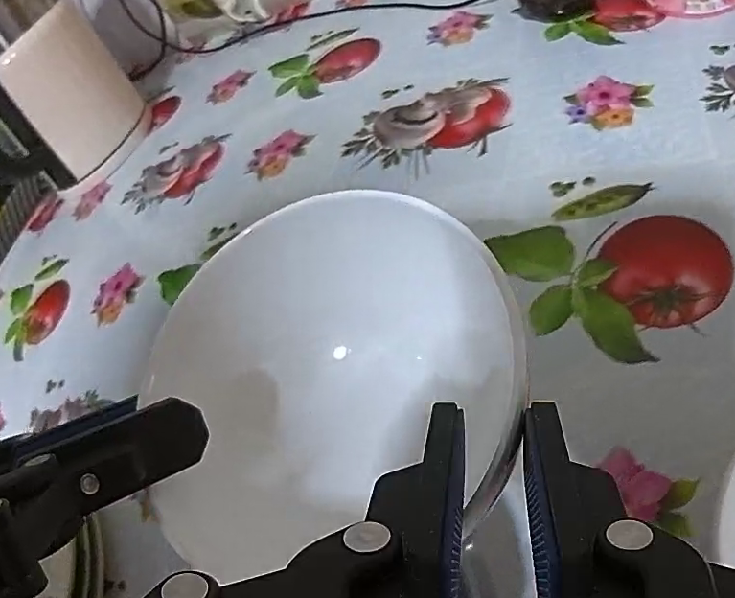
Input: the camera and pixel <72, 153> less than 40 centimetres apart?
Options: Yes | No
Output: No
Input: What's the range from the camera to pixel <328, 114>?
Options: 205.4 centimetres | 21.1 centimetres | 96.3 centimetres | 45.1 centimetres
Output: 45.1 centimetres
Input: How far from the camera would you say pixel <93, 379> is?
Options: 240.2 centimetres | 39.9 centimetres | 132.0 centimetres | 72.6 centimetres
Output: 39.9 centimetres
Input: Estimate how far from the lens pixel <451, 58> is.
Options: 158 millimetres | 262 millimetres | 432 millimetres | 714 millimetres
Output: 432 millimetres
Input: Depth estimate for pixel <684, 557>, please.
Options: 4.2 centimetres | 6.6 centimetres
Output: 6.6 centimetres
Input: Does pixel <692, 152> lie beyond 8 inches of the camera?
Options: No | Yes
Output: Yes
